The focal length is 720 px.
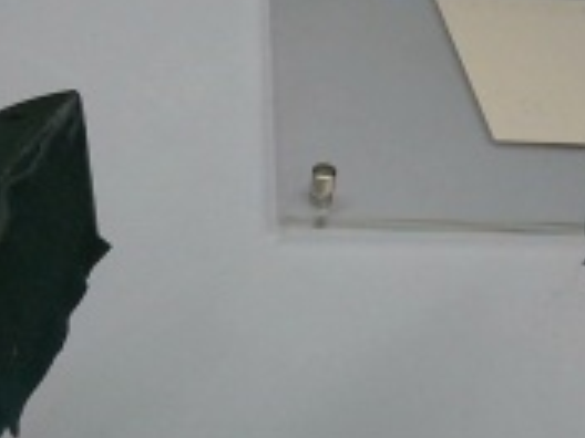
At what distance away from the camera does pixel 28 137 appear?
8.9cm

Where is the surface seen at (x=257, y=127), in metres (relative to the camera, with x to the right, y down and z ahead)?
(-0.013, -0.035, 0.274)

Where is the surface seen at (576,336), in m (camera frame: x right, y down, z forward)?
(0.081, 0.034, 0.209)

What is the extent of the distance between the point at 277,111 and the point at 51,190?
196 millimetres

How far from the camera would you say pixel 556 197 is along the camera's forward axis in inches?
9.97

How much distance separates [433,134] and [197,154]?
0.091 m

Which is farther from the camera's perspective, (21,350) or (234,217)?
(234,217)

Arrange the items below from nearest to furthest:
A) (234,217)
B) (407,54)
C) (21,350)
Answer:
(21,350) → (234,217) → (407,54)

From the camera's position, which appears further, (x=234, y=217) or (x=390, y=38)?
(x=390, y=38)

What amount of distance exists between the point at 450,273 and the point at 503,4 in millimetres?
205

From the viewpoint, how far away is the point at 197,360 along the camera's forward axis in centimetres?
19.4

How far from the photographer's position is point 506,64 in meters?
0.321

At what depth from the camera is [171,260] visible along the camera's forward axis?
22.0 cm

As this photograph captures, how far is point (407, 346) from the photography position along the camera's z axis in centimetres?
20.2

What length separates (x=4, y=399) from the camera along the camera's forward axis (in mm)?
79

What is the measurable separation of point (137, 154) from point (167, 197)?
0.086ft

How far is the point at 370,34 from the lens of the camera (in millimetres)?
336

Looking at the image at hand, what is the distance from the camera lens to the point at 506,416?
187 mm

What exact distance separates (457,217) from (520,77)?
106 millimetres

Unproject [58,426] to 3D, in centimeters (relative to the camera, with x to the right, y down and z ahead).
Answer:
(-5.6, 4.9, 17.7)

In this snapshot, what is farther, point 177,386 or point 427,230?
point 427,230

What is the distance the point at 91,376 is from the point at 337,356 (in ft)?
0.211

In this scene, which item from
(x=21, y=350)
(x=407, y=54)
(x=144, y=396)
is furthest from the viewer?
(x=407, y=54)
